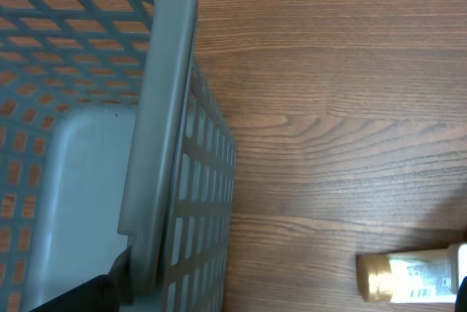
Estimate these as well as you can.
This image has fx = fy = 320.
(1) After a 9 inches push forward along its pointing axis, is the end effector still shy of the tube near (408, 278)? Yes or no?
Solution: no
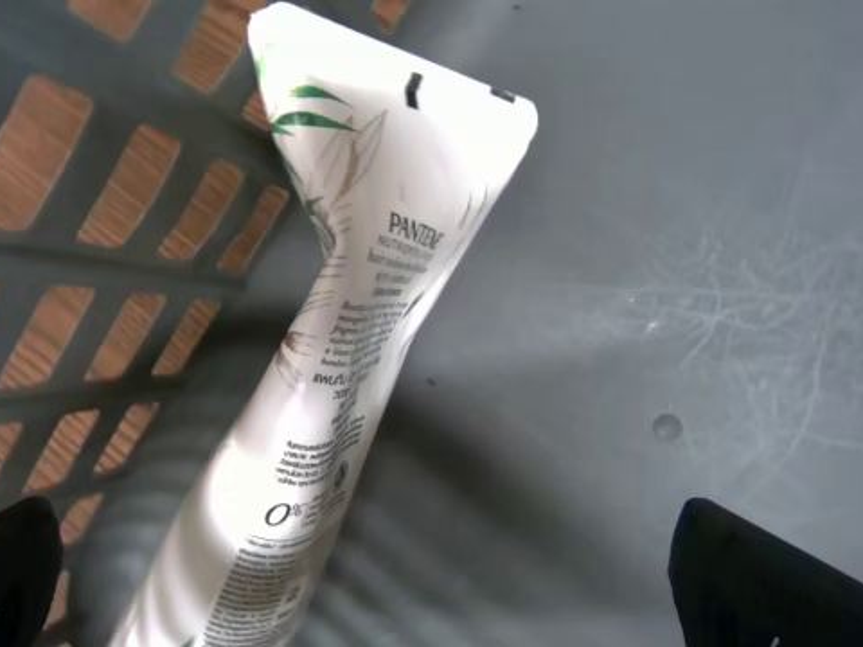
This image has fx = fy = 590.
(2) After a 0.9 inches push forward along its pointing axis, is the end effector still shy of the white tube near (353, 342)? Yes or no?
Solution: yes
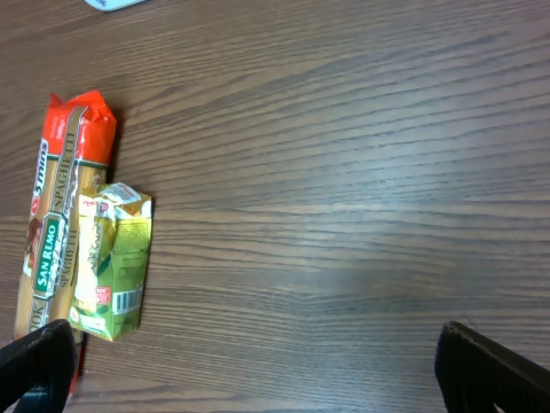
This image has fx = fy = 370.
(3) After a 20 inches push forward along its pointing axis, is the end effector still shy of the pouch near (110, 263)? Yes or no?
Solution: no
